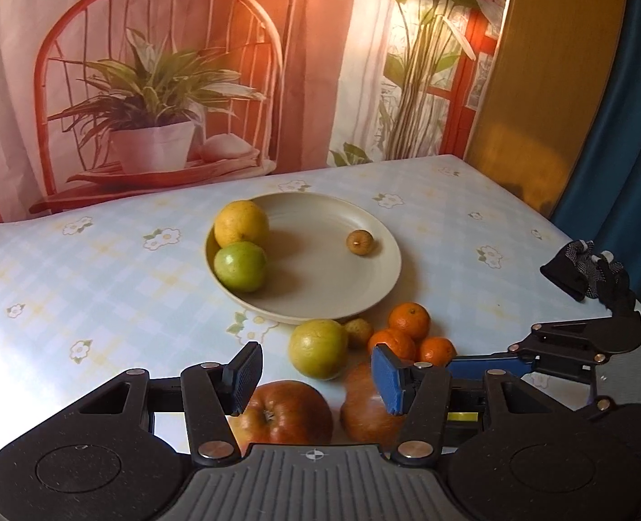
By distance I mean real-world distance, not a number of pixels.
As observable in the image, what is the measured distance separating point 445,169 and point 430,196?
0.12m

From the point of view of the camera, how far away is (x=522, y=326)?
29.4 cm

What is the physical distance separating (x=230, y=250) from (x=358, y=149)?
0.43 metres

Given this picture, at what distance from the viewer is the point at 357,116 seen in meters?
0.57

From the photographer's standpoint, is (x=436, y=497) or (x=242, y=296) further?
(x=242, y=296)

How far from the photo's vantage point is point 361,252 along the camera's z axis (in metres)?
0.33

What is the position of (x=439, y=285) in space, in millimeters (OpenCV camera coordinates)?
(119, 25, 326)

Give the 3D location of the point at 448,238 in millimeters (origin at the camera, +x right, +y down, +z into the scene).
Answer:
(156, -28, 393)

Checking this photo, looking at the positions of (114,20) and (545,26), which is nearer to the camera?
(114,20)

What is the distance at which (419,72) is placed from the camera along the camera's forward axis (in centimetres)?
55.1

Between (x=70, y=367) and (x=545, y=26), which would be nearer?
(x=70, y=367)

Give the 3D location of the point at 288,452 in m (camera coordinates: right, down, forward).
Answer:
(-0.006, 0.038, 0.060)

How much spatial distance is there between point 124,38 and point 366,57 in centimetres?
38.4

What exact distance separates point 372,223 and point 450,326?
13.6cm

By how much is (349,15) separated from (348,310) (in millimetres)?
454

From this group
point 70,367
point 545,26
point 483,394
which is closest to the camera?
point 483,394

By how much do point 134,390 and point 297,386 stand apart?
0.390ft

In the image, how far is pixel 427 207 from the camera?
443 millimetres

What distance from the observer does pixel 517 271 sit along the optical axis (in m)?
0.36

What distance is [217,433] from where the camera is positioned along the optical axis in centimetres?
6.5

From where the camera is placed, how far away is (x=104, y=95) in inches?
14.27

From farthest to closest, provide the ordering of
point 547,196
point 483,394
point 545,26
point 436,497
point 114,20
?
point 547,196, point 545,26, point 114,20, point 483,394, point 436,497

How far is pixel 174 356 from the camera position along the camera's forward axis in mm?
234
